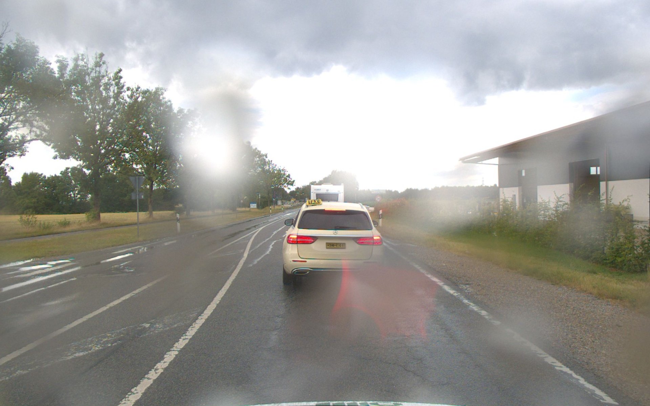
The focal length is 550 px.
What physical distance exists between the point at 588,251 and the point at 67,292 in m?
13.7

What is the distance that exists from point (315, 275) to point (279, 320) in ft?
2.93

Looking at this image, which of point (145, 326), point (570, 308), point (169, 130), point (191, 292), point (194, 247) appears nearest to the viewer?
point (145, 326)

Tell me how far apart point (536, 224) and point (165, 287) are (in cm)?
1509

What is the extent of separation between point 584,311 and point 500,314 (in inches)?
67.7

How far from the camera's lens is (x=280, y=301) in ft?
27.9

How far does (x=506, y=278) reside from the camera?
1216 centimetres

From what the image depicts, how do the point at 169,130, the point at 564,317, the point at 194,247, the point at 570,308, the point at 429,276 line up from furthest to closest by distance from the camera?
the point at 169,130, the point at 194,247, the point at 429,276, the point at 570,308, the point at 564,317

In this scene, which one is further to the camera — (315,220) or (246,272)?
(246,272)

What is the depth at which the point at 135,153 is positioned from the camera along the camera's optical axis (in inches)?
1728

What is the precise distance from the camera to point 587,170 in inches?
2969

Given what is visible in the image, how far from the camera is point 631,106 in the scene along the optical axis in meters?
33.7

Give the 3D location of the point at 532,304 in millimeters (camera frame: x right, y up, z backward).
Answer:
(3139, -1548, -8488)

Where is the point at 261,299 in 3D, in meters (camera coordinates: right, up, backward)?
(-1.07, -1.48, -8.47)

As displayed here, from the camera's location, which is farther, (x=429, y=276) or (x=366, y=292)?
(x=429, y=276)

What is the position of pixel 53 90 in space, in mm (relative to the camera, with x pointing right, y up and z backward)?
(-13715, 5172, -27105)

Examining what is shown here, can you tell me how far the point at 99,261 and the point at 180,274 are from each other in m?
5.35

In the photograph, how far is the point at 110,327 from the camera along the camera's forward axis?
666cm

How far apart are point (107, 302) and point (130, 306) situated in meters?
0.60

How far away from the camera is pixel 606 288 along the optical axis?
1002 centimetres

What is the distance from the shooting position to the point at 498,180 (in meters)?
74.8

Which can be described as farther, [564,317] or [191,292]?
[191,292]

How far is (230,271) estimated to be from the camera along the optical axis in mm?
11728
